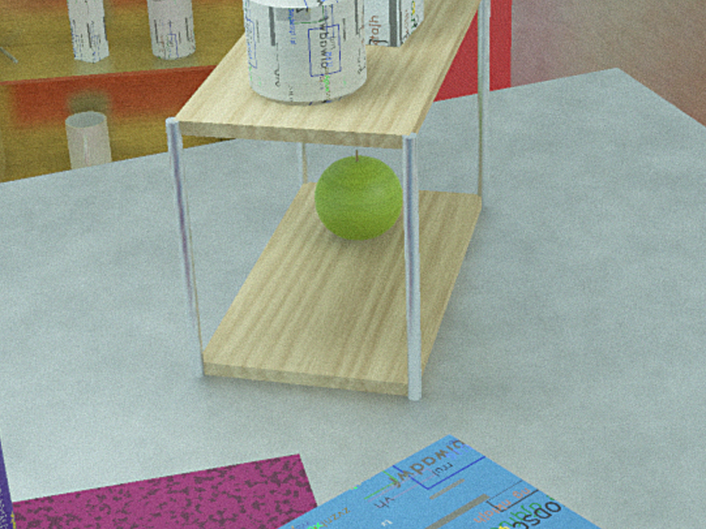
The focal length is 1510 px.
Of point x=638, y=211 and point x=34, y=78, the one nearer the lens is point x=638, y=211.
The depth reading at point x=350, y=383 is 3.9 feet.
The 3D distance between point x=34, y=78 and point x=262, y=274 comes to 4.2 feet.
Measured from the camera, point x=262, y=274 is 4.4 feet away.
